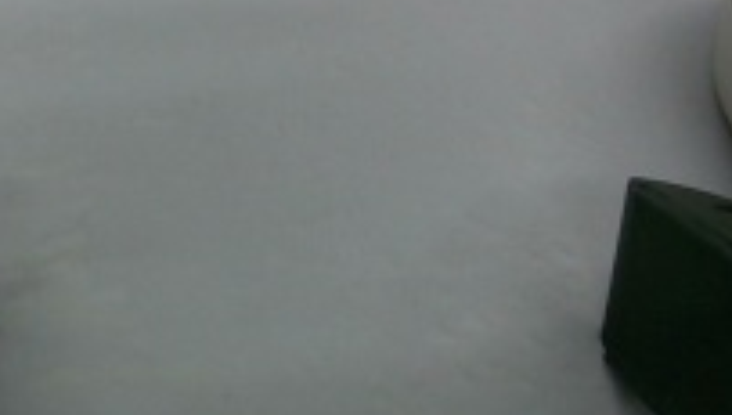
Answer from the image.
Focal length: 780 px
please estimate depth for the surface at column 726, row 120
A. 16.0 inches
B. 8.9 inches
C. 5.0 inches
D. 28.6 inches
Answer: C
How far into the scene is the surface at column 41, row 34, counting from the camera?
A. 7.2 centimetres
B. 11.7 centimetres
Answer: B
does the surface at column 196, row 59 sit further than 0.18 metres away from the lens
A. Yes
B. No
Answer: B
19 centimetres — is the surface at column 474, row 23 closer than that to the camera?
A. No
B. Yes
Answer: B
